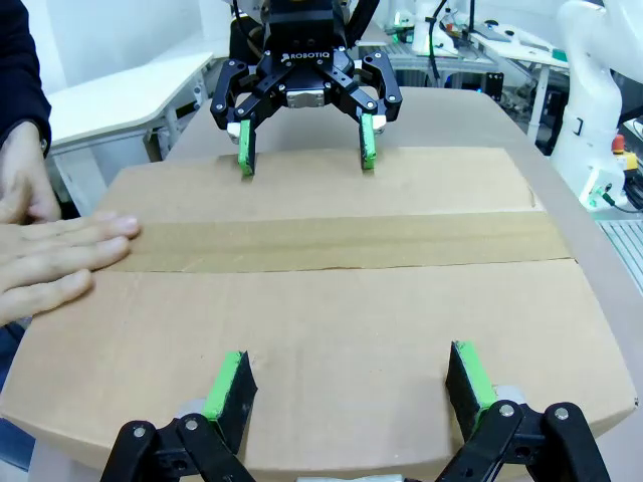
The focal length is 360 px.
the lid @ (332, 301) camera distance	18 cm
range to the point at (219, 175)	27 cm
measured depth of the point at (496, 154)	26 cm
